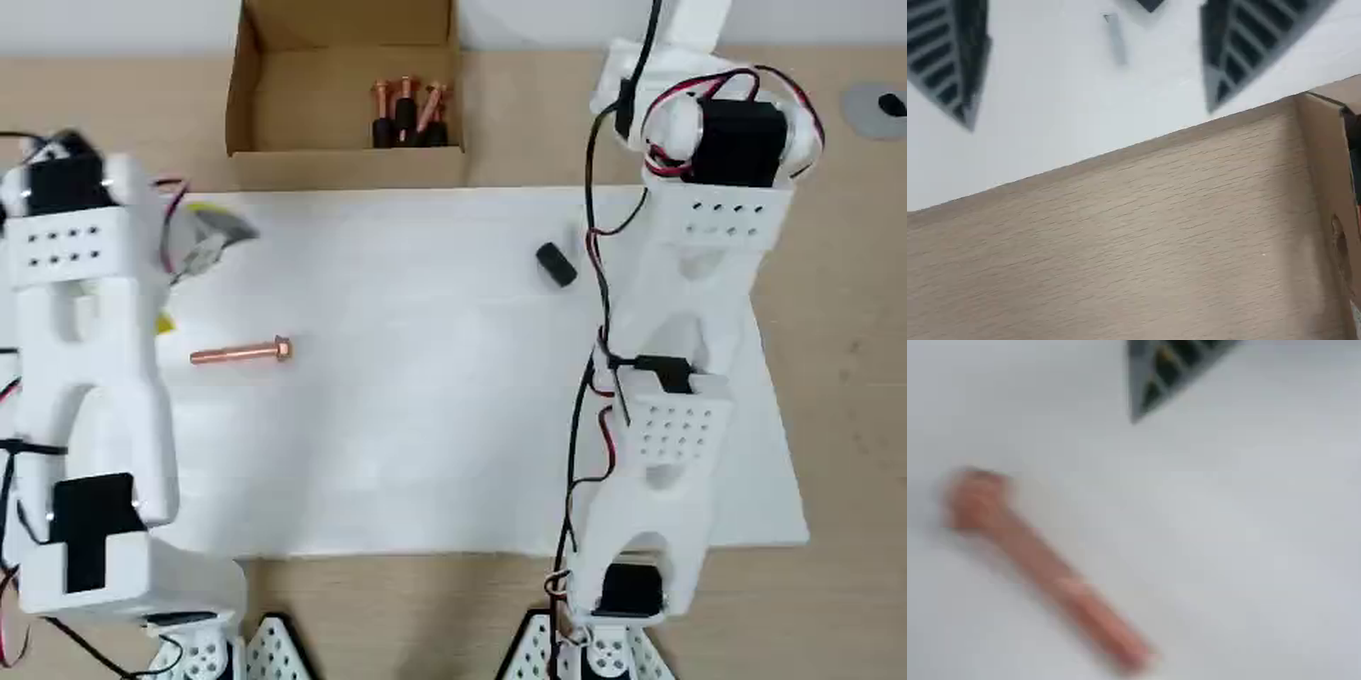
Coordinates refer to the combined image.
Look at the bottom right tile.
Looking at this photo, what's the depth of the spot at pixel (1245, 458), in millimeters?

230 millimeters from the camera.

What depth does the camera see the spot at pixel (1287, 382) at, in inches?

It's 8.6 inches away.

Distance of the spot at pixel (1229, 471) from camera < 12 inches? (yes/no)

yes

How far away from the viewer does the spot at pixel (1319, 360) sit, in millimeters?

The depth is 215 millimeters.

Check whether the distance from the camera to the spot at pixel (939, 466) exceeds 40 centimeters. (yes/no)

no

